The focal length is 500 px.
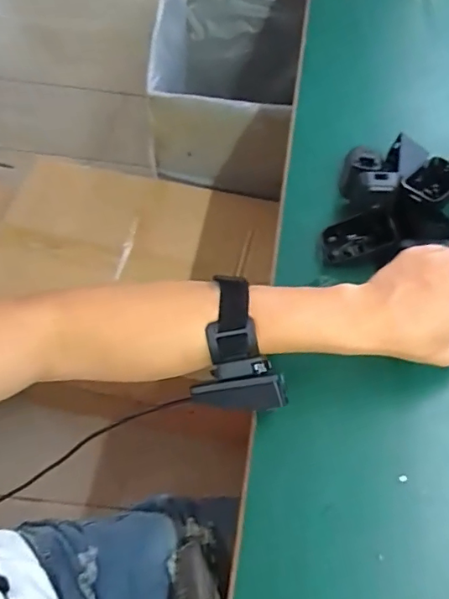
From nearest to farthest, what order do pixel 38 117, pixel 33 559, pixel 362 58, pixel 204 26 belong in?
pixel 33 559
pixel 362 58
pixel 204 26
pixel 38 117

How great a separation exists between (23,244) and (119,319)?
63.0 cm

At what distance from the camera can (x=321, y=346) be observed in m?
0.369

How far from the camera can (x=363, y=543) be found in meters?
0.371

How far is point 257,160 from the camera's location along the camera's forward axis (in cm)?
84.8

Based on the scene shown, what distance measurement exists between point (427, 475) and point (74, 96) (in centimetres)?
177.3

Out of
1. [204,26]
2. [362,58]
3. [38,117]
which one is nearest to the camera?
[362,58]

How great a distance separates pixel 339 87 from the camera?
0.801 metres

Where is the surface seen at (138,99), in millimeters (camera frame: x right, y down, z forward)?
(-277, -682, 1680)

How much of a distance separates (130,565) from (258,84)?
39.42 inches

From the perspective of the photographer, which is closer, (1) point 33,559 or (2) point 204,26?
(1) point 33,559

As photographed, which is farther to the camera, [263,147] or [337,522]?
[263,147]

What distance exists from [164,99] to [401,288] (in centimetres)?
61.8

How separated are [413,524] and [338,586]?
0.222 feet

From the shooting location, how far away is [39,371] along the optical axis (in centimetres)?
35.7

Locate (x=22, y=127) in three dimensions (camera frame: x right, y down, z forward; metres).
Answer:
(-0.728, -0.648, 1.915)

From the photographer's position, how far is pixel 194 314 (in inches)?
14.66

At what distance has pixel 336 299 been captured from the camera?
0.366m

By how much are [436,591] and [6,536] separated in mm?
378

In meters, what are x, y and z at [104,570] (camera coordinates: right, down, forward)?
(-0.100, 0.233, 0.492)

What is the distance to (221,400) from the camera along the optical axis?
0.401 meters

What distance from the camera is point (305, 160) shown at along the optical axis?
31.50 inches

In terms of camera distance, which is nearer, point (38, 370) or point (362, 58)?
point (38, 370)
